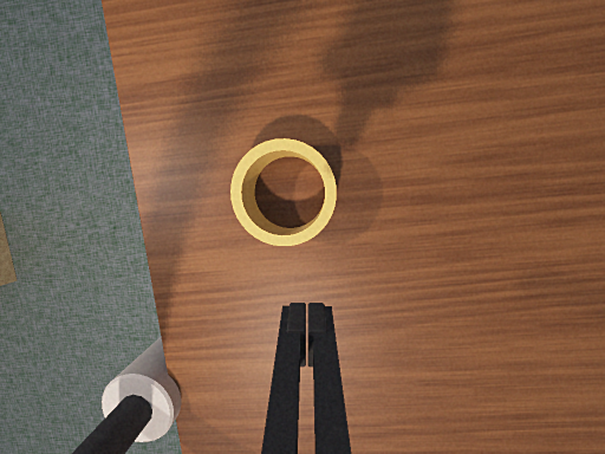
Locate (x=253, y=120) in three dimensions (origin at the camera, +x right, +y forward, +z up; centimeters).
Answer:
(-5.1, 28.7, 11.1)

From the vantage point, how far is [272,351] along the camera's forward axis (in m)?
0.32

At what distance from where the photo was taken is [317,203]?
0.964 ft

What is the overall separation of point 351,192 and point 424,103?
0.11m

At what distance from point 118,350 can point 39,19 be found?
62.05 inches

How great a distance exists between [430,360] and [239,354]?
218mm

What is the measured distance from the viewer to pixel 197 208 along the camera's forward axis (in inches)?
12.02

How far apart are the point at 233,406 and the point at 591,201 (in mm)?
447

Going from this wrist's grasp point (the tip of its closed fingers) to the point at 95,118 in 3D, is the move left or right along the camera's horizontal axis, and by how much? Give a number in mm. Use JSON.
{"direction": "left", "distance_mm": 948}

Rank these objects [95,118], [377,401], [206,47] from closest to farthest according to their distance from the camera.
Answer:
[206,47] < [377,401] < [95,118]

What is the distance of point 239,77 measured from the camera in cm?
28.3

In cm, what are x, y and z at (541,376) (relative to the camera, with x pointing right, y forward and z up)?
(26.0, 30.0, -16.3)

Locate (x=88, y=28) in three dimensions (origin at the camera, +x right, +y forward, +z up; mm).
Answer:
(-937, 1205, 865)

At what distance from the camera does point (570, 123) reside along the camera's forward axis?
0.865ft

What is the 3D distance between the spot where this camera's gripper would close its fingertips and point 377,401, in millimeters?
263

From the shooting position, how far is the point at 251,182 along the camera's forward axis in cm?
27.7

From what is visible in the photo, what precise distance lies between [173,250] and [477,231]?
1.085ft

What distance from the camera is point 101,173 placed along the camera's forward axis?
4.237ft

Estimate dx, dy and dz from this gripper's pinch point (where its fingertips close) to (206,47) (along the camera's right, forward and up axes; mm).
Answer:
(-100, 152, 226)

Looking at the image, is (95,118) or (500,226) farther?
(95,118)

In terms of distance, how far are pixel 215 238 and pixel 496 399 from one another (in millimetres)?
362

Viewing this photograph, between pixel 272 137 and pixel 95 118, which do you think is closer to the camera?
pixel 272 137

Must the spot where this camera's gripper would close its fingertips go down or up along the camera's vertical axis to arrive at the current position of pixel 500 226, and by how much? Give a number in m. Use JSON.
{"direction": "up", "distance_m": 0.044}

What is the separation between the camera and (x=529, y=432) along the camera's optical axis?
31.0cm

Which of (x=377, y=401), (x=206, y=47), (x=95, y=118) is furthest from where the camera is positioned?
(x=95, y=118)

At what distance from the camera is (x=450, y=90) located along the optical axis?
26.8 centimetres

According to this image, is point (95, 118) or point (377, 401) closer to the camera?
point (377, 401)
